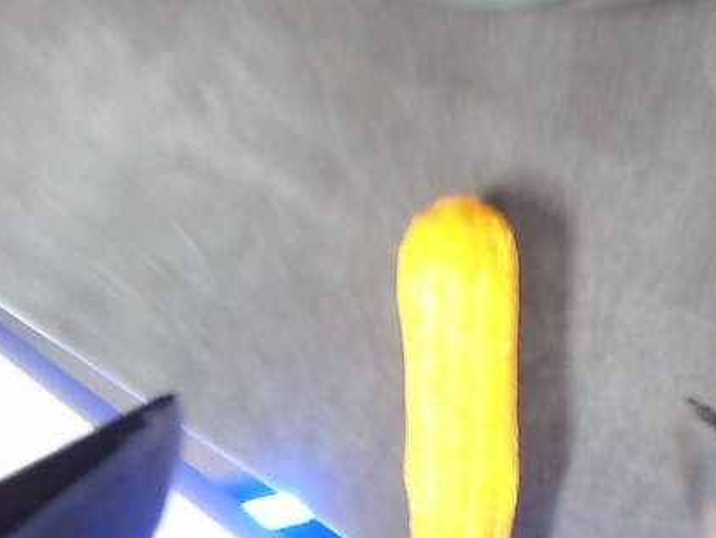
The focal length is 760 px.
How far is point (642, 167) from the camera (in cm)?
26.4
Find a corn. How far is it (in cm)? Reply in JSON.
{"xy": [458, 253], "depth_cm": 24.8}
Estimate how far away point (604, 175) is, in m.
0.269
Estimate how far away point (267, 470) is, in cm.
31.8
